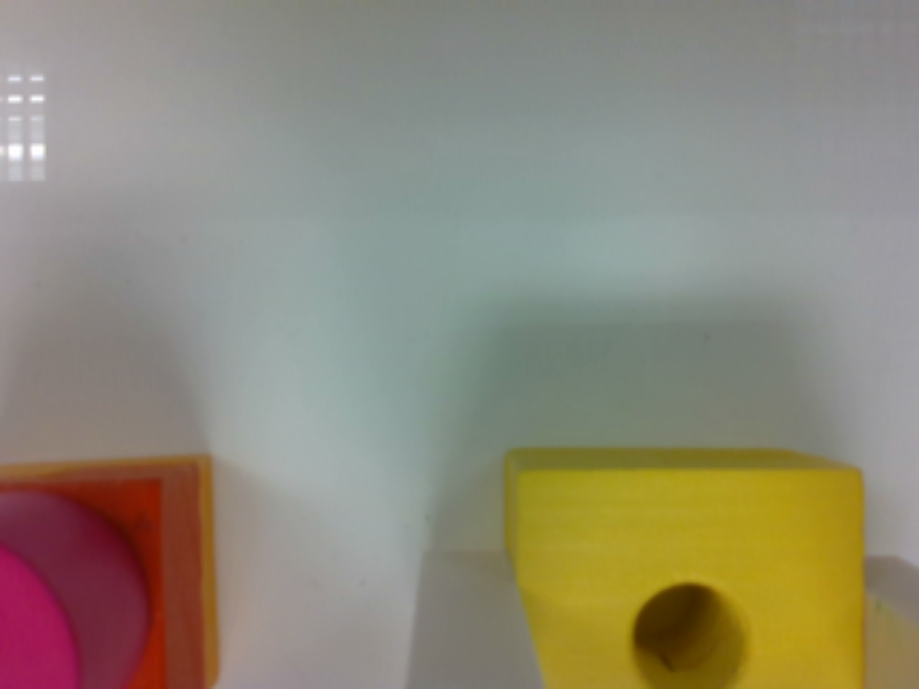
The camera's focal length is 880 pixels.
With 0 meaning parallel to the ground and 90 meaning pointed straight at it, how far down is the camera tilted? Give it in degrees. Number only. 89
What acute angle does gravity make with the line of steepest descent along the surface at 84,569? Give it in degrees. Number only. 2
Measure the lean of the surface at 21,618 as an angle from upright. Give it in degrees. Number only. 83
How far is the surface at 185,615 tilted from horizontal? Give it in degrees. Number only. 89
